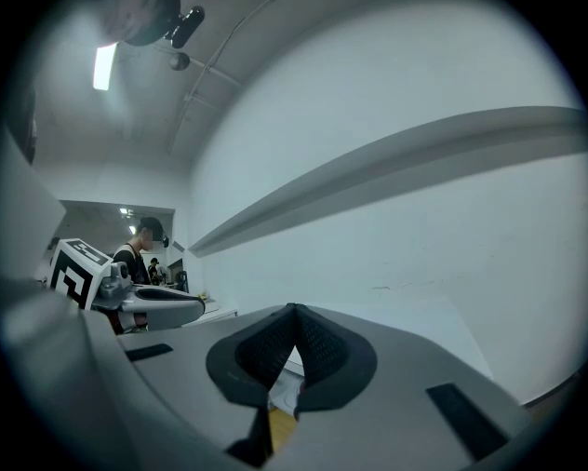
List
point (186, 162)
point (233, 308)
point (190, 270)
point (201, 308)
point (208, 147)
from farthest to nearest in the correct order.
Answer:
1. point (186, 162)
2. point (190, 270)
3. point (208, 147)
4. point (233, 308)
5. point (201, 308)

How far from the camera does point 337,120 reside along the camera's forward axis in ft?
1.421

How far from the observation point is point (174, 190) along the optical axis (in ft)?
6.048

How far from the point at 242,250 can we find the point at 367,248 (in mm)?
893

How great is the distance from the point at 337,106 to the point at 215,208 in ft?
3.606

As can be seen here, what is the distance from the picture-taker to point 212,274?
1.477 m

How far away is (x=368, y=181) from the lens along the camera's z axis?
52.5 cm

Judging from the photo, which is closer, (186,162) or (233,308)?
(233,308)

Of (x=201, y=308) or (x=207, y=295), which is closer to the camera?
(x=201, y=308)

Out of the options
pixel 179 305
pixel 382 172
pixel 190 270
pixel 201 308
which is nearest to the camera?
pixel 179 305

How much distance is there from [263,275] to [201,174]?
4.913 feet

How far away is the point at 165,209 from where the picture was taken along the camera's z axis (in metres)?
1.756

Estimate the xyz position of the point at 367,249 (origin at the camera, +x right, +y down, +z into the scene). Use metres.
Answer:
(0.295, 0.059, 0.530)

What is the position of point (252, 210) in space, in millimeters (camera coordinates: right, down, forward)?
(-257, -153, 845)

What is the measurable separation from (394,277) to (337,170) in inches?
18.89

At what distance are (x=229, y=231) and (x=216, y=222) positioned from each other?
16.6 cm

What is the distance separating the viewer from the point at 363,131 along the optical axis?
14.90 inches

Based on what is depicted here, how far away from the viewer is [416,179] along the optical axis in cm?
40.6

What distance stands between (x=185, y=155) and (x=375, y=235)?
3.097 meters

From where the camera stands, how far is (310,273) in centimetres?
69.4

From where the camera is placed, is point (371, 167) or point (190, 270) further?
point (190, 270)

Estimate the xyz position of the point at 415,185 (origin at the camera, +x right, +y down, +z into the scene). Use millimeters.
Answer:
(451, -184, 410)

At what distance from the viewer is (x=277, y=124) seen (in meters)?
0.642
